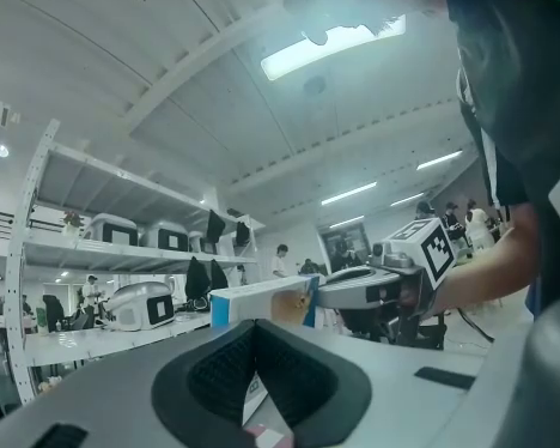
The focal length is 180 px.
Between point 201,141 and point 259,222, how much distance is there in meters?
2.833

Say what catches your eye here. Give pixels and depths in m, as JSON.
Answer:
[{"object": "package", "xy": [257, 300], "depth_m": 0.114}]

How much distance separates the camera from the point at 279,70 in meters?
1.131

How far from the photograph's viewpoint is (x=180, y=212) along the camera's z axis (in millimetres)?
1323

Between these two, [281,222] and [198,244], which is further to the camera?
[281,222]

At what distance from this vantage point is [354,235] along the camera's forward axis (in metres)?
6.153

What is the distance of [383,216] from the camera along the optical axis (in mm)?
6061

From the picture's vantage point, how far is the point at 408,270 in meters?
0.193

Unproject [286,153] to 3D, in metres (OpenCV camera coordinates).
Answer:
(0.116, -1.066, 2.688)

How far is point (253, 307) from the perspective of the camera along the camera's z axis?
11.1 centimetres

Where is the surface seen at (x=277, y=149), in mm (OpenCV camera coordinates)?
(-24, -1080, 2525)

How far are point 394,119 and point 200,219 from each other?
10.039 ft

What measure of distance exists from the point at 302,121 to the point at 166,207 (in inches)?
74.50

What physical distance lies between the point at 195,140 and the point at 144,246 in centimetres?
151.9

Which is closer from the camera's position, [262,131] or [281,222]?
[262,131]

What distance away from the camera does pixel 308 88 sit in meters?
1.623

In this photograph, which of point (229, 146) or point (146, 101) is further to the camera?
point (229, 146)

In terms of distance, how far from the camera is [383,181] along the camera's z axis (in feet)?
14.867
